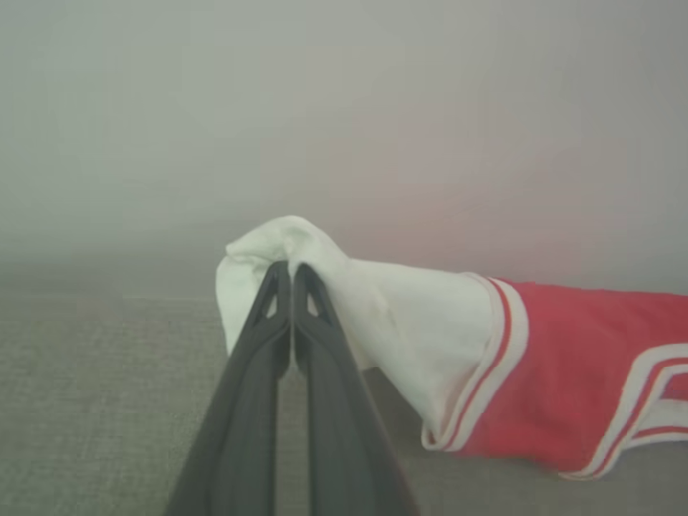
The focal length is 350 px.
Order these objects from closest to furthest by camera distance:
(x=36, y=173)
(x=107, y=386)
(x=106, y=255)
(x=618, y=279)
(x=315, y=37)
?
(x=107, y=386) → (x=315, y=37) → (x=36, y=173) → (x=106, y=255) → (x=618, y=279)

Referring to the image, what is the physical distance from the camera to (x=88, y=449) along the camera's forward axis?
0.144 metres

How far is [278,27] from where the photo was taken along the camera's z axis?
22.0 cm

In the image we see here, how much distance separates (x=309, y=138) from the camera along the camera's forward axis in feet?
0.888

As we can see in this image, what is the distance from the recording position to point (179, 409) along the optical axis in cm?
16.9

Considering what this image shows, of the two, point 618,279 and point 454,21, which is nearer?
point 454,21

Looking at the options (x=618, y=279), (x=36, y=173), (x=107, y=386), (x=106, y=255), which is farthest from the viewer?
(x=618, y=279)

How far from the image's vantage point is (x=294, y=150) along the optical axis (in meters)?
0.275

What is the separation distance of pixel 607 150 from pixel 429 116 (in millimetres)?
151

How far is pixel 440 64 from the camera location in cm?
24.3

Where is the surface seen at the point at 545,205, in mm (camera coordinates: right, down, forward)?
(177, -47, 328)

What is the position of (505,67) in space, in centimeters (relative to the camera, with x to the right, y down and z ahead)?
(11.1, -13.2, 24.8)

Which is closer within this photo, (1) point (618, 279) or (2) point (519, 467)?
(2) point (519, 467)

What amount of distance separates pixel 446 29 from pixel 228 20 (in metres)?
0.141

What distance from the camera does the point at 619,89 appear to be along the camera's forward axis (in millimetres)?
264

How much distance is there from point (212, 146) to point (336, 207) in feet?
0.382

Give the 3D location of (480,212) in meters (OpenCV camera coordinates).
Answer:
(0.121, -0.041, 0.328)

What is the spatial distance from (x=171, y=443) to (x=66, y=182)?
255 mm

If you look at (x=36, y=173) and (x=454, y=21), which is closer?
(x=454, y=21)

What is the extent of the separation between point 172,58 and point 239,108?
0.055 meters

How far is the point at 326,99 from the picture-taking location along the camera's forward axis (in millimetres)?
252

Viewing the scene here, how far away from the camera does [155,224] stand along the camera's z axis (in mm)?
312

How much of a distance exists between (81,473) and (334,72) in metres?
0.267
